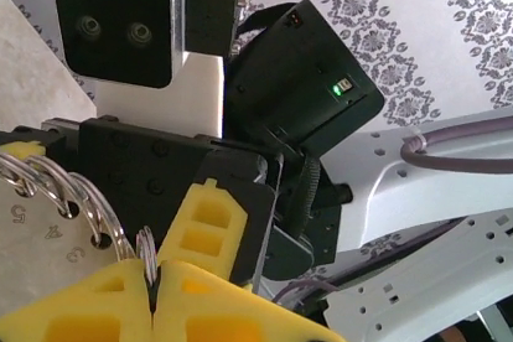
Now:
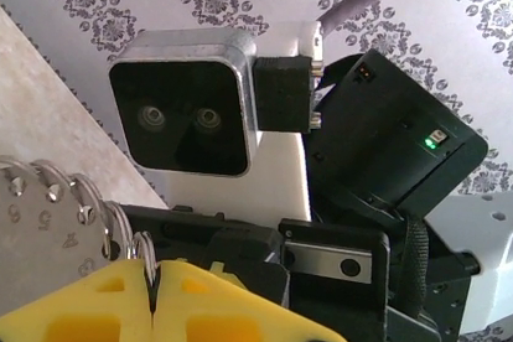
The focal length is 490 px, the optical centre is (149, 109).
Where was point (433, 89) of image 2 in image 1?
[375, 16]
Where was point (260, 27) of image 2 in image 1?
out of view
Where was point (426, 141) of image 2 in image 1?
moved
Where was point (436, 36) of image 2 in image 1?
out of view
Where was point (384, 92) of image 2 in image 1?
moved
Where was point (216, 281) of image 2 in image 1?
on the gripper
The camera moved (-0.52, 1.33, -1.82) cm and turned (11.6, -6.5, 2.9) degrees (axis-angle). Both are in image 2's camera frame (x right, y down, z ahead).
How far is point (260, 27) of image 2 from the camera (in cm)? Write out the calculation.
In image 1: out of view, so can't triangulate
Estimated depth ≈ 64.7 cm
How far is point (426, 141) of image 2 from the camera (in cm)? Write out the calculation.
In image 1: it moved, so can't triangulate
Estimated depth ≈ 20.1 cm
